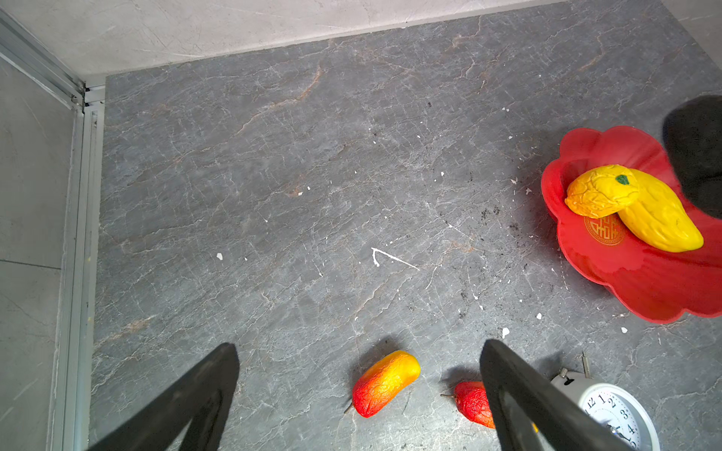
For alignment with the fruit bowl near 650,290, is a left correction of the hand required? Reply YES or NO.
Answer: NO
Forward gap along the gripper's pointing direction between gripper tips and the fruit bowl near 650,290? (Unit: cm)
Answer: Measured along the approach axis, the fingertips are short of the fruit bowl near 650,290 by 18.6 centimetres.
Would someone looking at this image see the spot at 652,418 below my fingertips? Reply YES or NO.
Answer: YES.
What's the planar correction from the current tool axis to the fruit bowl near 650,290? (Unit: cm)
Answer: The alignment correction needed for the fruit bowl near 650,290 in the tool frame is 37.9 centimetres to the right and 13.9 centimetres down.
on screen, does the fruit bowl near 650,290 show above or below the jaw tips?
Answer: In the frame, the fruit bowl near 650,290 is above the jaw tips.
